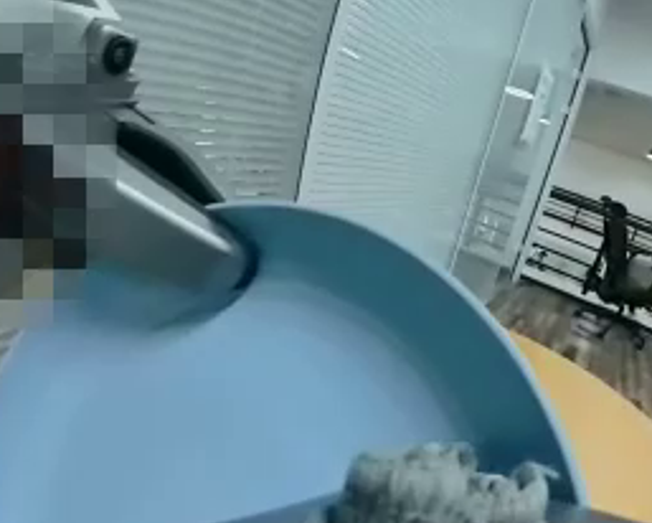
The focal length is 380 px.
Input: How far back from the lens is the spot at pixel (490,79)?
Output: 141cm.
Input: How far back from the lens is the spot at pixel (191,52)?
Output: 60cm.
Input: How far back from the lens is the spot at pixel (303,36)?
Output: 73cm.
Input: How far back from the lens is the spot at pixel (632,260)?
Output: 237cm.
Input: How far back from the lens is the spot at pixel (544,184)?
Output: 304cm.
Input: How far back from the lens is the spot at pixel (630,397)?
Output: 173cm.
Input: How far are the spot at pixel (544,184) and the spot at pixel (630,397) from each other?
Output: 205cm.
